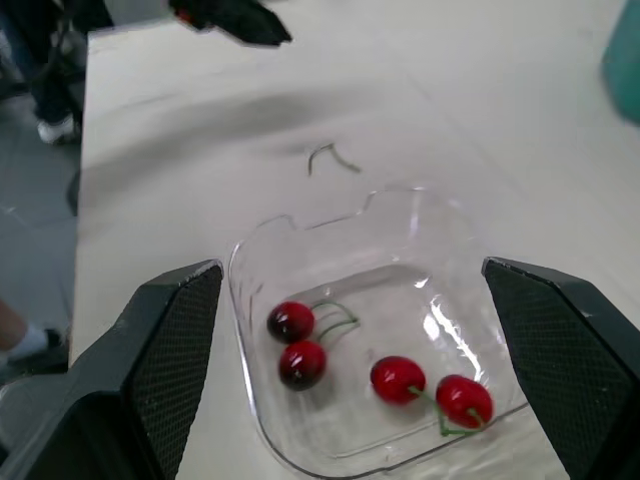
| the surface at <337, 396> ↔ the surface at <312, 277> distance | 9.5 cm |
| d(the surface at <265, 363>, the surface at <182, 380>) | 19.9 cm |
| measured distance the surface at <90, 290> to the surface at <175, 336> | 29.6 cm |
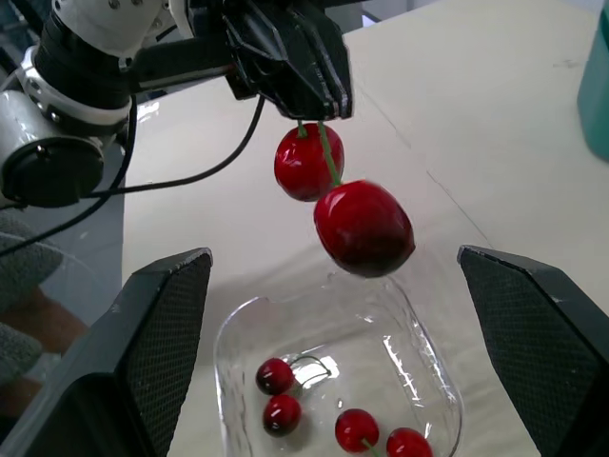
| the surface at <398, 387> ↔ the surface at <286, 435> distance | 9.5 cm |
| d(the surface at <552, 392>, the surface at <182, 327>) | 7.2 cm |
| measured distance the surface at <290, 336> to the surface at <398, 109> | 37.4 cm |
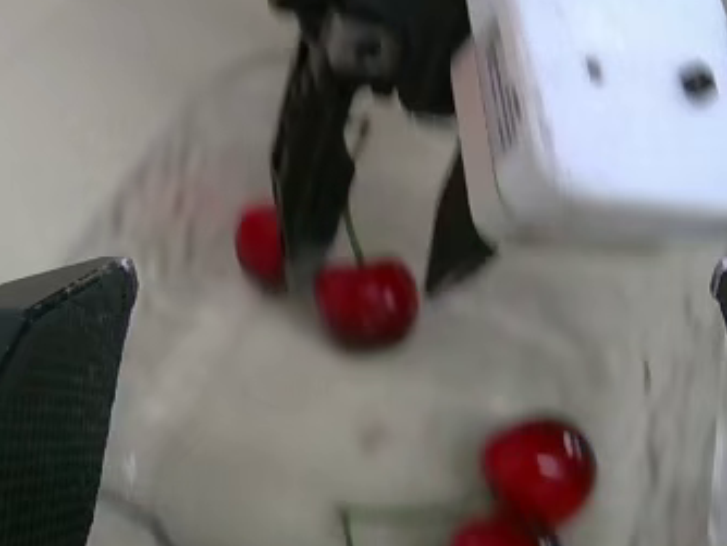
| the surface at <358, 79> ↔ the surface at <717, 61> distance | 8.0 cm |
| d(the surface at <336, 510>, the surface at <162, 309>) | 8.6 cm |
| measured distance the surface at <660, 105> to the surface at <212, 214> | 19.5 cm |
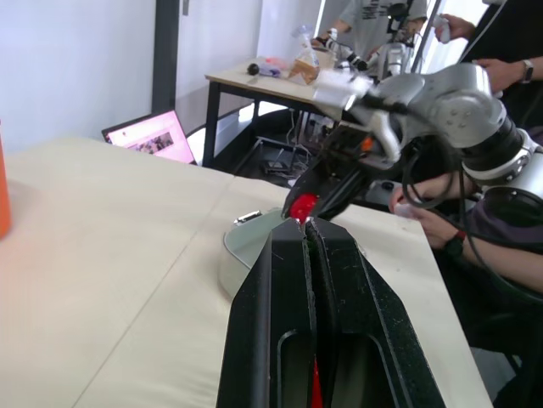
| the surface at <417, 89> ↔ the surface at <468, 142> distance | 6.9 cm |
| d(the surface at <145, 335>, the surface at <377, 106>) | 31.7 cm |
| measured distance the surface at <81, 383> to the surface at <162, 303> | 11.1 cm |
